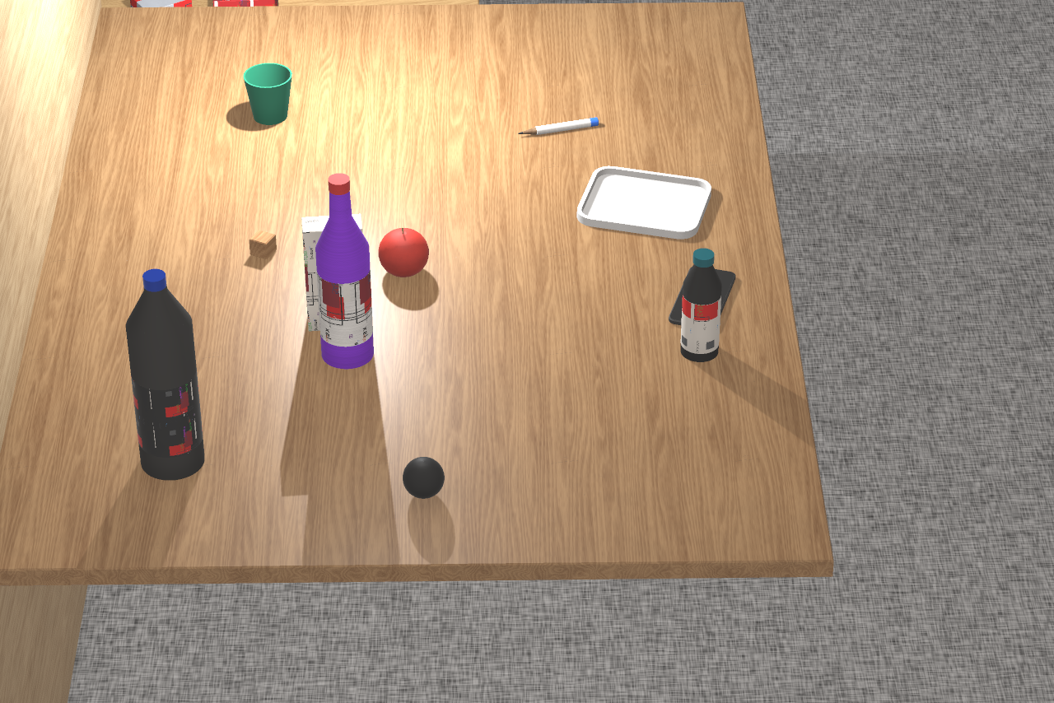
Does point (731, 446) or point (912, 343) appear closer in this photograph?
point (731, 446)

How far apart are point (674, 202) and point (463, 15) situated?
691 millimetres

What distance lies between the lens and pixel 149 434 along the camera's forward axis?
3.670 metres

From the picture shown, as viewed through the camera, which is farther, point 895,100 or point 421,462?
point 895,100

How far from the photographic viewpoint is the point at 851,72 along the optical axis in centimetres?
589.2

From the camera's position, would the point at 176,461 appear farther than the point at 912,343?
No

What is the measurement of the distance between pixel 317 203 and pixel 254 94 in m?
0.265

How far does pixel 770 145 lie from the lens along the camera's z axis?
5.653 meters

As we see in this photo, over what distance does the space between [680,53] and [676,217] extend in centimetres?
50.9

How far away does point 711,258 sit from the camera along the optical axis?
3839 millimetres

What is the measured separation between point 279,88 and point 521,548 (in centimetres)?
113.2

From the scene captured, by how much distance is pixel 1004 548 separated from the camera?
4.619 metres

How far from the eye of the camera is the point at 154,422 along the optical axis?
3.653 meters

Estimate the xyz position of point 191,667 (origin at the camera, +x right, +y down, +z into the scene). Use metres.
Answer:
(-0.542, 0.510, 4.387)

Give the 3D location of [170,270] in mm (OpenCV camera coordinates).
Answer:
(-541, -123, 4115)

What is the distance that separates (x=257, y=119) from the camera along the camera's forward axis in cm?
445.2

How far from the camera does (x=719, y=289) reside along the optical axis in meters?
3.865

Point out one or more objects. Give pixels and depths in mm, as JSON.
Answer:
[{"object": "marker", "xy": [562, 126], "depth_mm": 4424}, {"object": "block", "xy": [263, 244], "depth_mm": 4123}]
